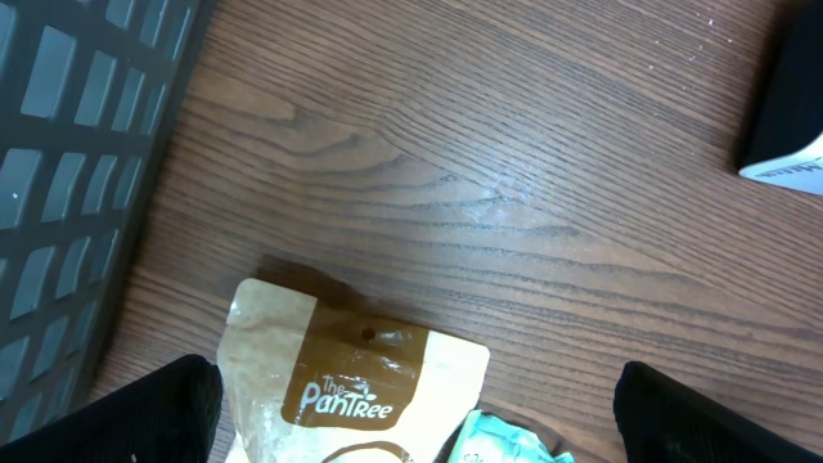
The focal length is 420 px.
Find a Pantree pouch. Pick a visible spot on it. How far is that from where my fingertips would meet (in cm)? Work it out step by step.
Where the fingertips would meet: at (409, 380), depth ~ 9.5 cm
Pantree pouch: at (352, 385), depth ~ 22.8 cm
Forward = object depth - fingertip depth = 22.8 - 9.5 = 13.3 cm
Right of the fingertips ~ -3.2 cm
Down from the fingertips ~ 5.0 cm
Total distance = sqrt(forward**2 + right**2 + down**2) = sqrt(13.3**2 + (-3.2)**2 + 5.0**2) = 14.6 cm
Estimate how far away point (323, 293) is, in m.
0.254
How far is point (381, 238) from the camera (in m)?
0.253
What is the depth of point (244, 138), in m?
0.242
